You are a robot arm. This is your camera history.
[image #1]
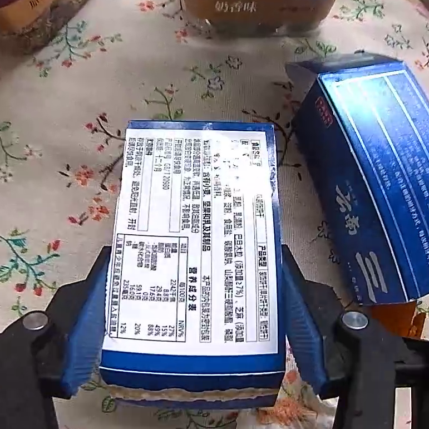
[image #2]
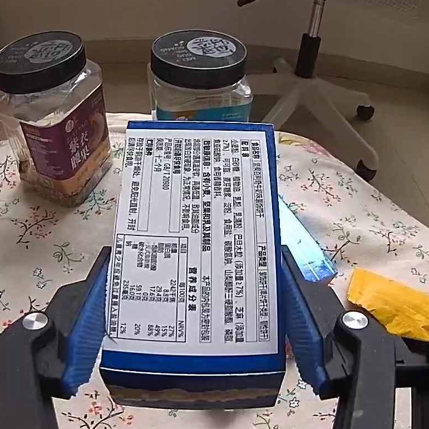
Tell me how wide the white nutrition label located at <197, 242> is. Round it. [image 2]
About 5 cm across.

